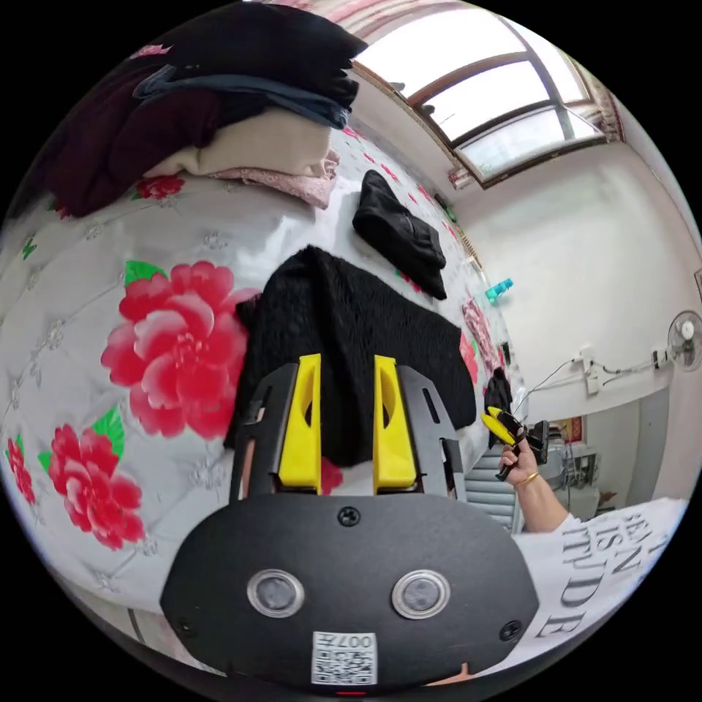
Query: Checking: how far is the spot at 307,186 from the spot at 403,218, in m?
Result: ~0.397 metres.
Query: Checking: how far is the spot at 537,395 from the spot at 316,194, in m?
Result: ~2.320 metres.
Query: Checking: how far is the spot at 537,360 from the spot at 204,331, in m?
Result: ~2.387 metres.
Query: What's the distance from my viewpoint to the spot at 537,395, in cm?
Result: ~151.8 centimetres.
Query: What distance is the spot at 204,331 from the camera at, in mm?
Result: ~232 millimetres.
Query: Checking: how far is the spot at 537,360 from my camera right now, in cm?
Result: ~154.8 centimetres.
